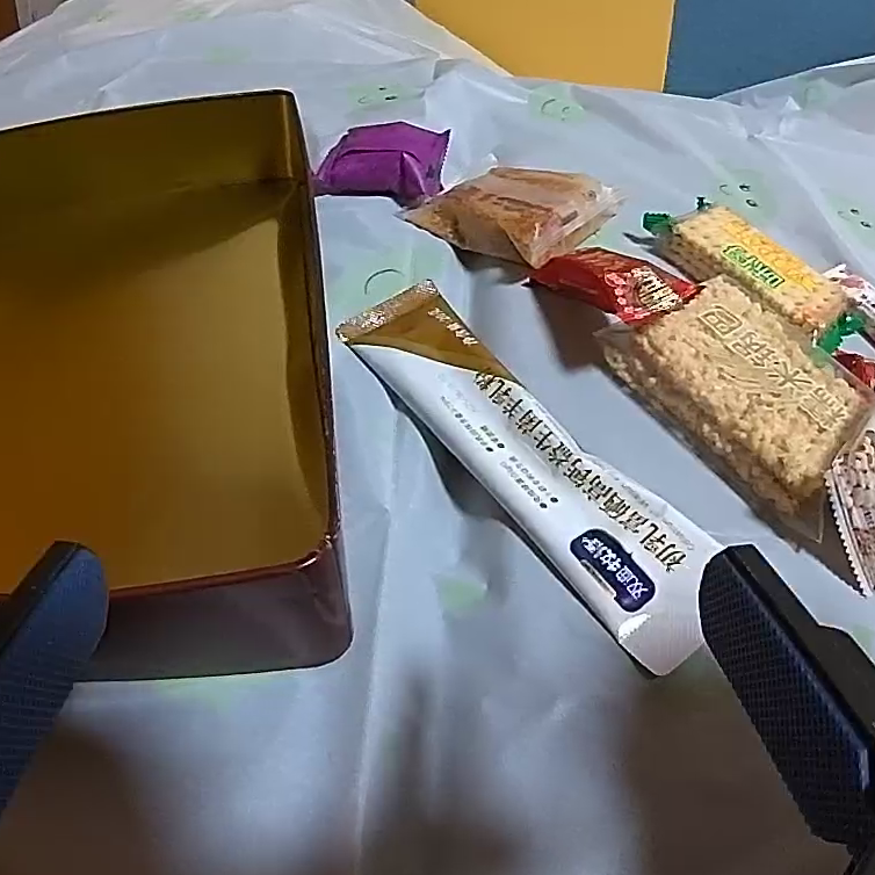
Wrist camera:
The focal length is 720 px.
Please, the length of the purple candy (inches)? 2.2 inches
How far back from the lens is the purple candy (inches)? 13.4 inches
